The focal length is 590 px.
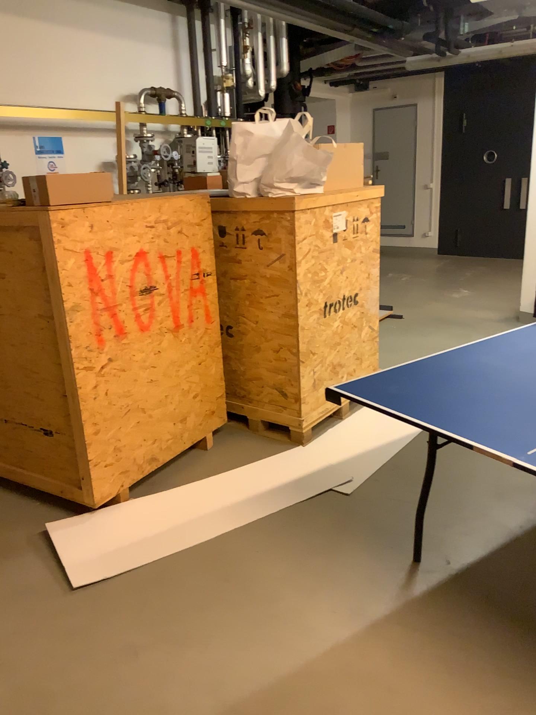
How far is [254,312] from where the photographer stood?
335 centimetres

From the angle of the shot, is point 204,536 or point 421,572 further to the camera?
point 204,536

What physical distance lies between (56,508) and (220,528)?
869 mm

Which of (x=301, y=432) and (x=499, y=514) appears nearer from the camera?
(x=499, y=514)

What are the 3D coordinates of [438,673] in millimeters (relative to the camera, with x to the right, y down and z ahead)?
(530, 999, 1832)

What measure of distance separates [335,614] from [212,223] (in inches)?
83.3

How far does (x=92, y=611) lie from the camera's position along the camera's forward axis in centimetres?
216

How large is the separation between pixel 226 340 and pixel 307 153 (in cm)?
119

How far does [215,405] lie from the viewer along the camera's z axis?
3389 millimetres

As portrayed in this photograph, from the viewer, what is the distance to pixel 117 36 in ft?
15.3

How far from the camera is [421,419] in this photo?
1873 mm

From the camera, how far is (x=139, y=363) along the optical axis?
2.81m

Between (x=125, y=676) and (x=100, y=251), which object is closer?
(x=125, y=676)

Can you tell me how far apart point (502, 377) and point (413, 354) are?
2744 mm

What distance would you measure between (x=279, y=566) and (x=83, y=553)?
814 millimetres

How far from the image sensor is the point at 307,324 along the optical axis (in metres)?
3.29

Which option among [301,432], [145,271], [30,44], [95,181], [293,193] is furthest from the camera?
[30,44]

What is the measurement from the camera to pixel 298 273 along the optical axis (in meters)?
3.19

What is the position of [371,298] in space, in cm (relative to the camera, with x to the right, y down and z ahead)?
(68, -33, 384)

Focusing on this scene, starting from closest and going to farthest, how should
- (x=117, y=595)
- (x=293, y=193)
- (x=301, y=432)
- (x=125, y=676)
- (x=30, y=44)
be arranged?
(x=125, y=676), (x=117, y=595), (x=293, y=193), (x=301, y=432), (x=30, y=44)

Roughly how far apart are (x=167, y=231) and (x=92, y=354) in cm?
72

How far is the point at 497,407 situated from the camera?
1.89 metres

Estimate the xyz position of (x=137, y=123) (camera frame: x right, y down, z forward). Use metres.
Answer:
(-1.03, -1.80, 4.72)
